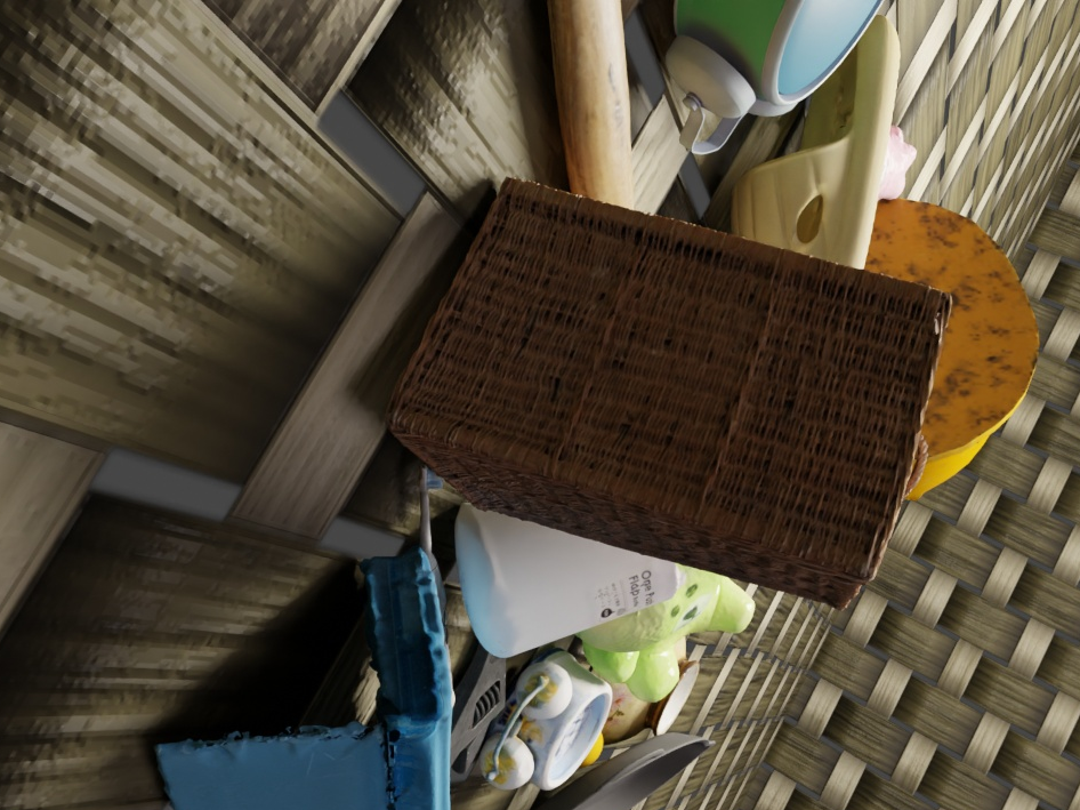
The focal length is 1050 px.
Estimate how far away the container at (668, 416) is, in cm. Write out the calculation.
Endpoints: (426, 327), (914, 459)
Actual size ≈ 20.9 cm
Size in pixels = √((914 - 426)² + (459 - 327)²) = 506 px
Depth = focal length · actual size / size in pixels = 1050 · 20.9 / 506 = 43.4 cm
